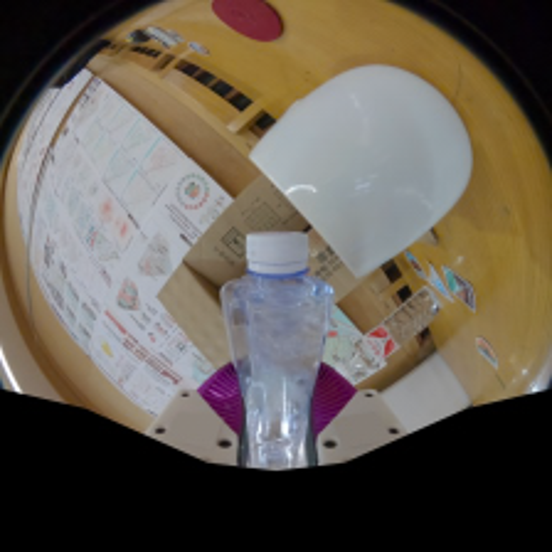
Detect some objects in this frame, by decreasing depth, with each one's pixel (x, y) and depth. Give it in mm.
white printed poster: [346, 351], 620 mm
cardboard box: [220, 255], 355 mm
white plastic chair: [375, 156], 63 mm

